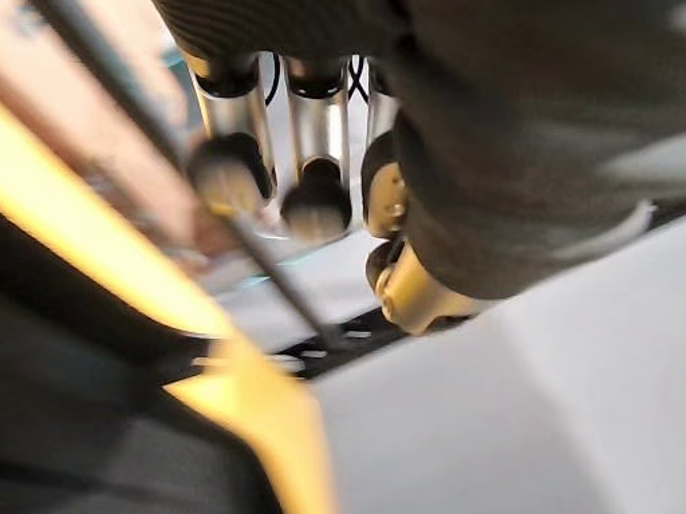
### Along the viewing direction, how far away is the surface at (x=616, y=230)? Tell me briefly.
The camera sees the surface at (x=616, y=230) at a depth of 6.1 cm.

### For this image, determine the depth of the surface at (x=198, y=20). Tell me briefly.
The z-distance from the camera to the surface at (x=198, y=20) is 6.9 cm.

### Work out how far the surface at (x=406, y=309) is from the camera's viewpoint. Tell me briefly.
Looking through the camera, the surface at (x=406, y=309) is about 9.8 cm away.

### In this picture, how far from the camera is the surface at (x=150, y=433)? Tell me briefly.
The range from the camera to the surface at (x=150, y=433) is 17.8 cm.

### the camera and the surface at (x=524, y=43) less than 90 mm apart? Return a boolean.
true

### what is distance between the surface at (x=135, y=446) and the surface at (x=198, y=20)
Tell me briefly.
distance from the surface at (x=135, y=446) to the surface at (x=198, y=20) is roughly 16.5 cm

